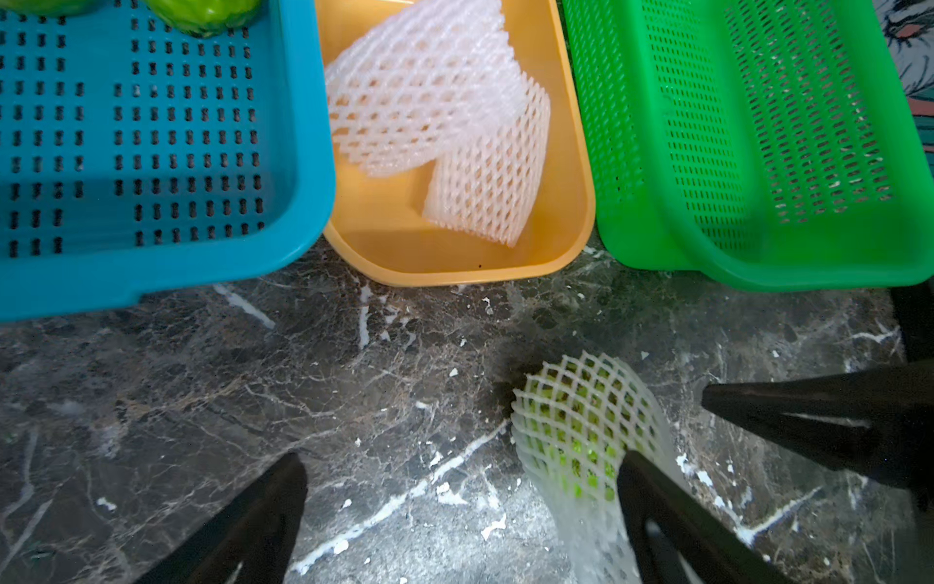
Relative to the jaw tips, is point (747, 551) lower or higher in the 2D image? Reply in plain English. In the 2D image, point (747, 551) appears lower than the jaw tips.
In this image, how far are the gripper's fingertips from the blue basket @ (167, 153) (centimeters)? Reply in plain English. Around 24.2 cm, I'd say.
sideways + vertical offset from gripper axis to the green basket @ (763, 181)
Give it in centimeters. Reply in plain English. It's 30.9 cm right and 2.5 cm up in the gripper's frame.
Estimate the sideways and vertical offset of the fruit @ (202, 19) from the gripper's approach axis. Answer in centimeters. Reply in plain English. The sideways and vertical offset from the gripper's axis to the fruit @ (202, 19) is 15.4 cm left and 13.2 cm up.
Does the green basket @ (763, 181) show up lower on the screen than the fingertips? No.
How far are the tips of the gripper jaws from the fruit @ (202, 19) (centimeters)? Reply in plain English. About 27.1 cm straight-line.
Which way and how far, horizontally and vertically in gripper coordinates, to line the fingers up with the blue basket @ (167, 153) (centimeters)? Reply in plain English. Aligning the claw with the blue basket @ (167, 153) in the gripper's frame takes 17.8 cm left and 6.4 cm up.
